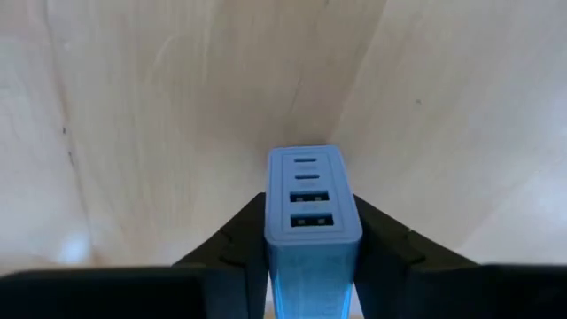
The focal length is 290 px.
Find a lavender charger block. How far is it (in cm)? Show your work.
Location: (312, 213)
Edges: (264, 232), (361, 232)
Size in the image = 361 − 264 = 97 px
Actual size ≈ 2.6 cm
Distance = focal length × actual size ÷ size in the image = 290 × 2.6 ÷ 97 = 7.8 cm
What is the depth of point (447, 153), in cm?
11.4
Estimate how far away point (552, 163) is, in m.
0.120
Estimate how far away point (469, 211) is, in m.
0.135
